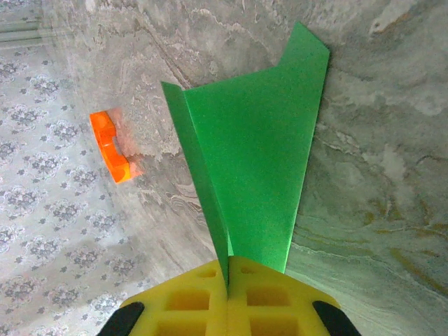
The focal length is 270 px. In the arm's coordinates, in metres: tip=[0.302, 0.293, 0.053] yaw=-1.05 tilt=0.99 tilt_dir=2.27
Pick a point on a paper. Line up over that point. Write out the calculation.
Paper: pixel (260, 161)
Going straight down, the gripper lands at: (300, 228)
Error right in the picture ≈ -0.015 m
Error up in the picture ≈ 0.027 m
Picture right, in the arm's axes = (cos(yaw), sin(yaw)) = (cos(-1.05), sin(-1.05)) = (0.498, -0.867)
Picture up, in the arm's axes = (-sin(yaw), cos(yaw)) = (0.867, 0.498)
Move = error right · picture right + error up · picture up = -0.015 · (0.498, -0.867) + 0.027 · (0.867, 0.498) = (0.016, 0.026) m
New position = tip + move = (0.302, 0.293) + (0.016, 0.026) = (0.318, 0.319) m
Length of the move = √(0.016² + 0.026²) = 0.031 m
Lined up before the move (within 0.02 m)? 0.031 ≥ 0.02, so no
